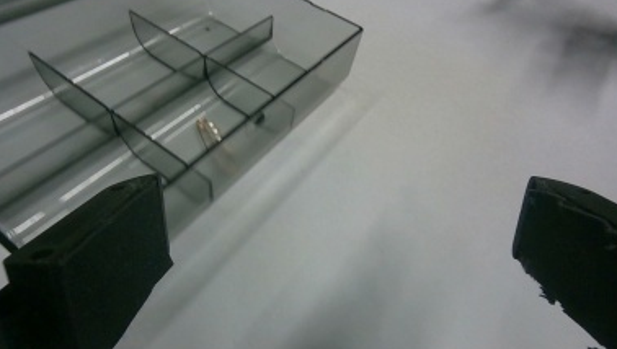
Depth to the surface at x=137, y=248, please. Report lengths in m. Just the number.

0.074

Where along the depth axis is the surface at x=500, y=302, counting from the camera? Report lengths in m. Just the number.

0.162

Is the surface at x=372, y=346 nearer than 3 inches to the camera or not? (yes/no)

no

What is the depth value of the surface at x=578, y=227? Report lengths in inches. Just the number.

2.7

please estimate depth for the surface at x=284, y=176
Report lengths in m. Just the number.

0.184

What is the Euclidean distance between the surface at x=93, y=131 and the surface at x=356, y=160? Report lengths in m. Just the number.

0.137

